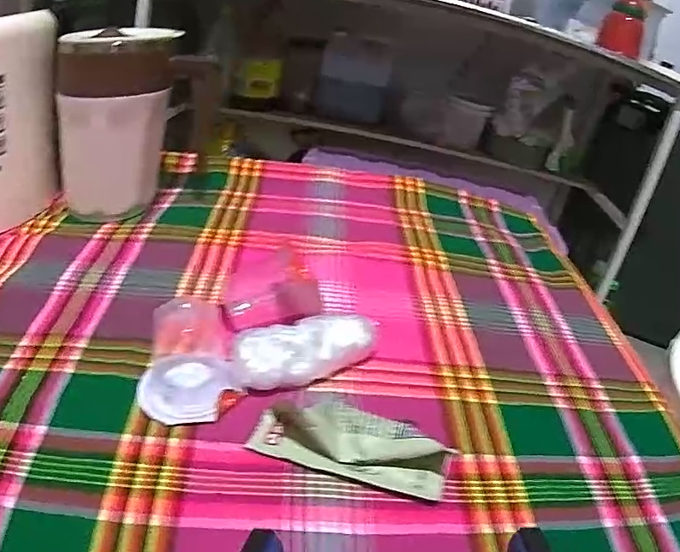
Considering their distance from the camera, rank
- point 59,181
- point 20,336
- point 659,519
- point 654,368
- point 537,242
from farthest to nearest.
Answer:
point 654,368, point 537,242, point 59,181, point 20,336, point 659,519

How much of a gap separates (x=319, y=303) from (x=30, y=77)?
0.270m

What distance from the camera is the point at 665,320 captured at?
1327 millimetres

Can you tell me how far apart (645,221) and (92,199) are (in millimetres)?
1321

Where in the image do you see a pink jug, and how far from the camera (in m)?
(112, 124), 0.327 m

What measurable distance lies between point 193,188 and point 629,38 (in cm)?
82.0

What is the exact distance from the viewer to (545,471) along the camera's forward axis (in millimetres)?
214

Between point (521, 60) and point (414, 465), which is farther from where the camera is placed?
point (521, 60)

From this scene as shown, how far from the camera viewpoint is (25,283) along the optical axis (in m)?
0.281

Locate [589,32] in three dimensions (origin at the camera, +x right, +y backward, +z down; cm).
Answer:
(45.5, -87.1, -50.3)

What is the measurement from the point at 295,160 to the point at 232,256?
971mm

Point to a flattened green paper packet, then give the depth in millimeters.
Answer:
(353, 444), 202 millimeters

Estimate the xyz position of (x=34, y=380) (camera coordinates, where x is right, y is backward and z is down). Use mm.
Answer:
(-145, -216, 40)

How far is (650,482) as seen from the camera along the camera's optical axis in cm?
21.5

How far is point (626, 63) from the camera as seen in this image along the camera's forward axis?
799mm

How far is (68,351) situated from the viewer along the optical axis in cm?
23.8

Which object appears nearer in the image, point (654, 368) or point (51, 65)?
point (51, 65)

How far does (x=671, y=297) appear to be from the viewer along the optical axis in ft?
4.256

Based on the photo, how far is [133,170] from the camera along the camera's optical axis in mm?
356
